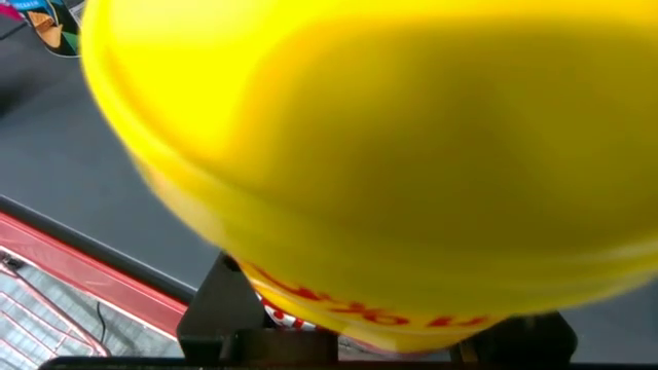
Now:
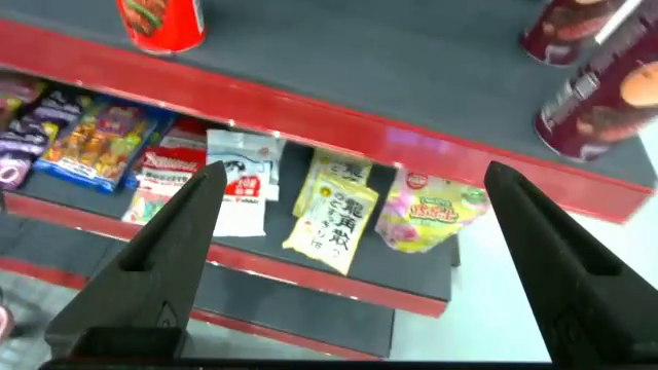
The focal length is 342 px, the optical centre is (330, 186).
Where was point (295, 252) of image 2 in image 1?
out of view
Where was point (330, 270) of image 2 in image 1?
out of view
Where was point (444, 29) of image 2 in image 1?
out of view
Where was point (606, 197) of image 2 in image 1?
out of view
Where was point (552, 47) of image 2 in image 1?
out of view
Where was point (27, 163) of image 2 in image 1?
hidden
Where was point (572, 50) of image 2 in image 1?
out of view
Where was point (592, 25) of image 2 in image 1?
out of view
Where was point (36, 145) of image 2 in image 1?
hidden
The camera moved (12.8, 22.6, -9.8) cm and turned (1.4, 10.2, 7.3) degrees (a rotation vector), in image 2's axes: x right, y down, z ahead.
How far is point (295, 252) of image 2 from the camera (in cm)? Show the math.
Match in image 1: out of view, so can't triangulate
Depth by eye ~ 65.1 cm
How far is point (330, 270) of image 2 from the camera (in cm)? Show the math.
Match in image 1: out of view, so can't triangulate
Depth by eye ~ 64.5 cm
